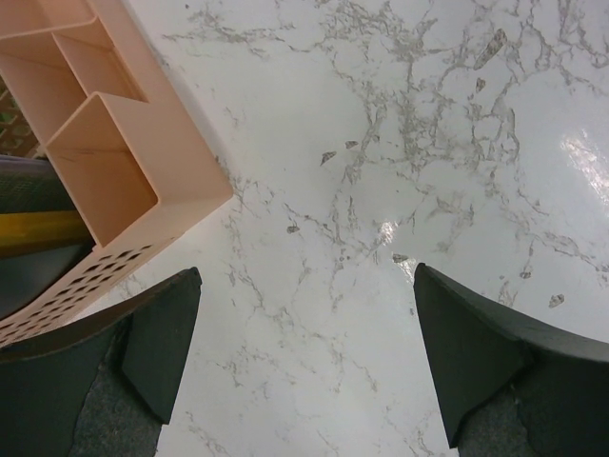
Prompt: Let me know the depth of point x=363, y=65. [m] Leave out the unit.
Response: 0.262

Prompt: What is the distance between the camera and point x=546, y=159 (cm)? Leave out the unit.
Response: 23.4

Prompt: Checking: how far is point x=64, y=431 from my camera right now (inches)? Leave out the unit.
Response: 2.7

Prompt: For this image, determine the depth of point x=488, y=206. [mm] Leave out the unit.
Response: 249

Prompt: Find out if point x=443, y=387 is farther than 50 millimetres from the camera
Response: yes

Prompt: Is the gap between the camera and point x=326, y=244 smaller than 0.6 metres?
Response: yes

